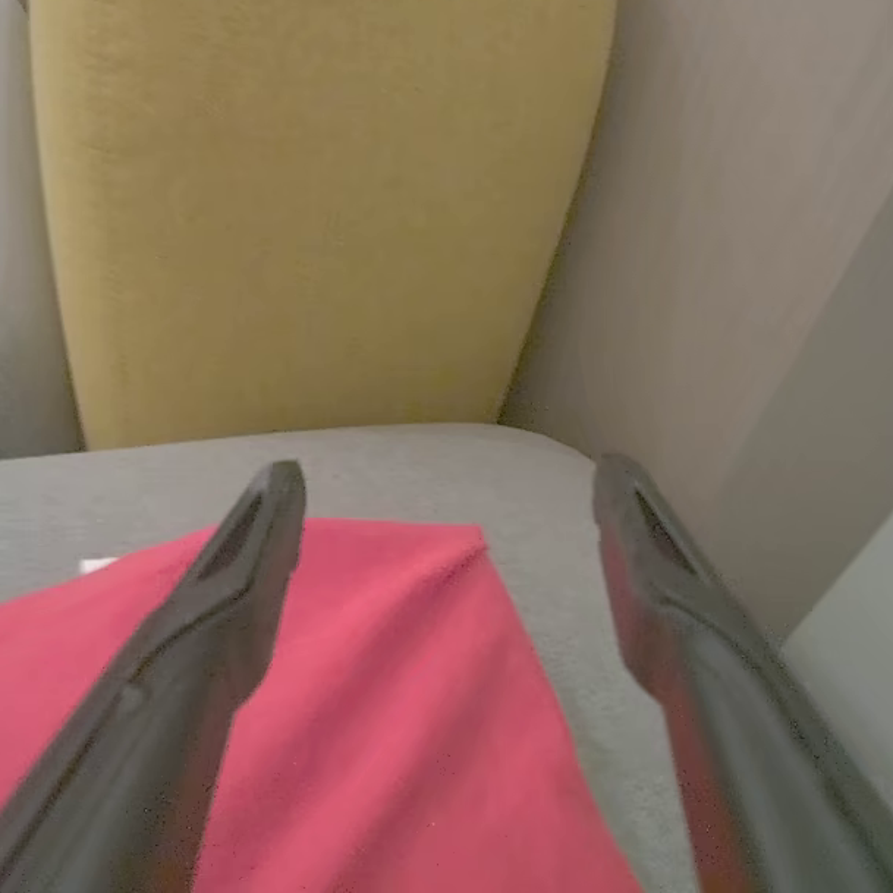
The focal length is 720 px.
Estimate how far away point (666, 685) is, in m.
0.080
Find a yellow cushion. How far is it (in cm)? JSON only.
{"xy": [305, 132], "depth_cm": 35.7}
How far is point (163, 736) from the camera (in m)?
0.065
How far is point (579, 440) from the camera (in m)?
0.519
